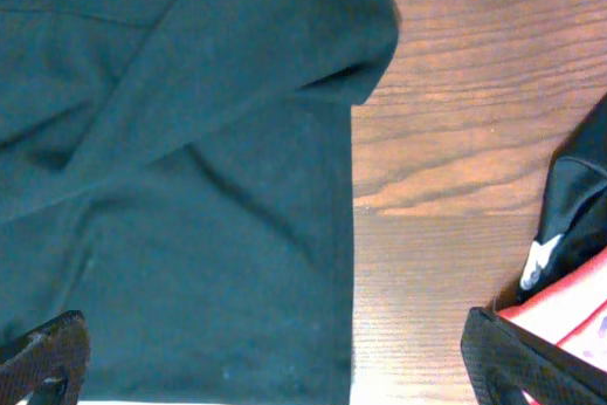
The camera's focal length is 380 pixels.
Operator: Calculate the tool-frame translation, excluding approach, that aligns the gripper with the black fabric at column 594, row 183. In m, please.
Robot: 0.218 metres right, 0.024 metres down
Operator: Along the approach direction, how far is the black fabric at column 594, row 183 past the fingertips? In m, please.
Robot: about 0.167 metres
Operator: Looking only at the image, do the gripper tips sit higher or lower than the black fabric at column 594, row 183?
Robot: lower
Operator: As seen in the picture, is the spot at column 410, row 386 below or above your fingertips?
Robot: below
